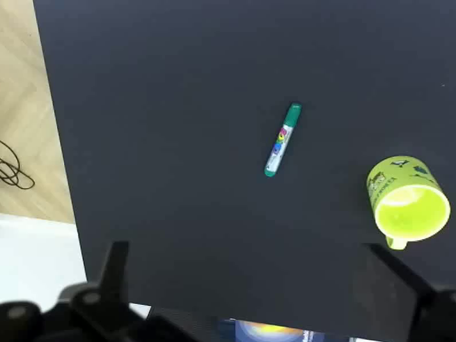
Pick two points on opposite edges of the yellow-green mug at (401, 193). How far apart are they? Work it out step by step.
True size ~ 12.2 cm
Endpoints: (382, 160), (427, 238)
Size in the image = sqrt((427 - 382)**2 + (238 - 160)**2) = 90 px
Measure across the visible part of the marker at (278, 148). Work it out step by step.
True size ~ 12.0 cm
Endpoints: (267, 176), (297, 103)
Size in the image = sqrt((297 - 267)**2 + (176 - 103)**2) = 79 px
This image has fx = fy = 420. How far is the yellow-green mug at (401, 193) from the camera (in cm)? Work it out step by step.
Depth = focal length * true size / size in the image = 420 * 12.2 / 90 = 56.9 cm
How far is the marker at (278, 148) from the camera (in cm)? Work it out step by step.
Depth = focal length * true size / size in the image = 420 * 12.0 / 79 = 63.8 cm
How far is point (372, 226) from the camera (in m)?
0.676
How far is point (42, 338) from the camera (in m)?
0.108
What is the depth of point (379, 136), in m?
0.603
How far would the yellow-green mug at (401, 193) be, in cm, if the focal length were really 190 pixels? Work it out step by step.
Depth = focal length * true size / size in the image = 190 * 12.2 / 90 = 25.8 cm
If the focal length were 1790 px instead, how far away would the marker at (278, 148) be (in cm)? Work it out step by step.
Depth = focal length * true size / size in the image = 1790 * 12.0 / 79 = 271.9 cm
